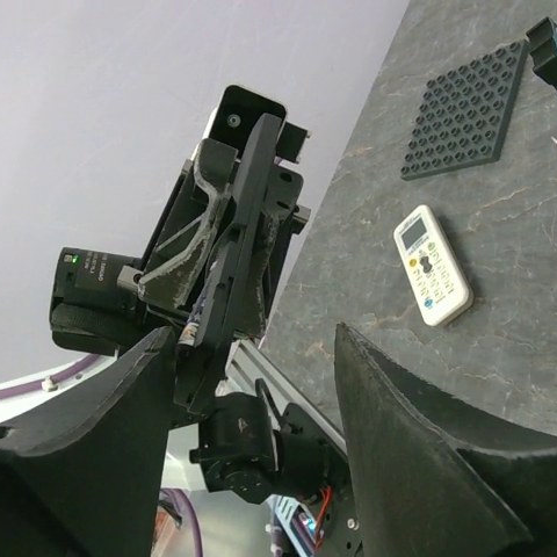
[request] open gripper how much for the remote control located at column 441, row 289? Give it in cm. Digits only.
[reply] 5
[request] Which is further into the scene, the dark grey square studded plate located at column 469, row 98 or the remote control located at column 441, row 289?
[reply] dark grey square studded plate
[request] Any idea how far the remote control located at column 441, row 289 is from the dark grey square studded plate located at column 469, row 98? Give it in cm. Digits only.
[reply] 22
